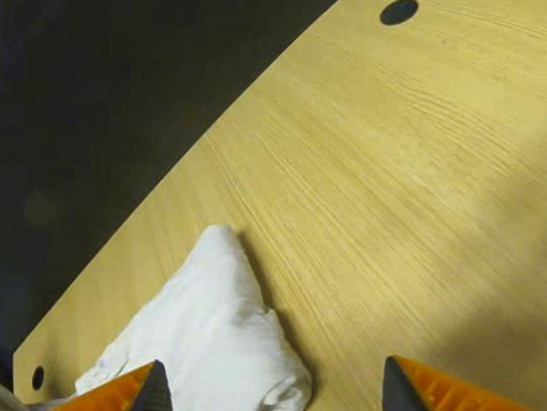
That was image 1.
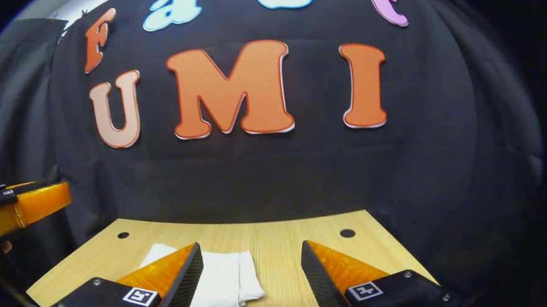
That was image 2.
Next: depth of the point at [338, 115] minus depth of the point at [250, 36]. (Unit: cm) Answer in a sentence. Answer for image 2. Along the optical axis, the point at [338, 115] is offset behind the point at [250, 36] by 9.0 cm.
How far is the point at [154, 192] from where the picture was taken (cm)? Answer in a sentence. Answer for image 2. The estimated depth of the point at [154, 192] from the camera is 57.5 cm.
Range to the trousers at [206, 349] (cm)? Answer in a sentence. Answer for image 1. The trousers at [206, 349] sits 33.4 cm from the camera.
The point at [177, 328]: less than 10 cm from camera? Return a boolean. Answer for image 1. false
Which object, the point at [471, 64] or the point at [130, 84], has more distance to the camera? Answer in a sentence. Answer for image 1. Of the point at [471, 64] and the point at [130, 84], the one farther from the camera is the point at [130, 84].
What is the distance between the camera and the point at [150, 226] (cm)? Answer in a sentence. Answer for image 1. The point at [150, 226] sits 52.9 cm from the camera.
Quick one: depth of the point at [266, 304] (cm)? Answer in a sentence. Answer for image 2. The point at [266, 304] sits 29.5 cm from the camera.
